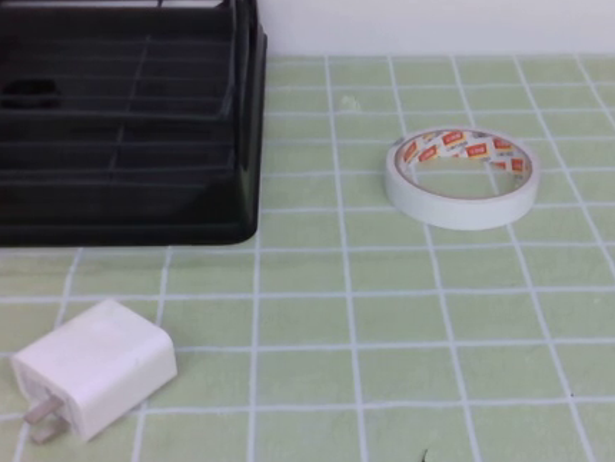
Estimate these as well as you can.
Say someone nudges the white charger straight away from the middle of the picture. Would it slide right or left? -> Left
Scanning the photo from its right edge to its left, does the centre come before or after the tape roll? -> After
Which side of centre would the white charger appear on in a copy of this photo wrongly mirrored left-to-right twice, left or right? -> Left
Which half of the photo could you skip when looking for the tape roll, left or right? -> Left
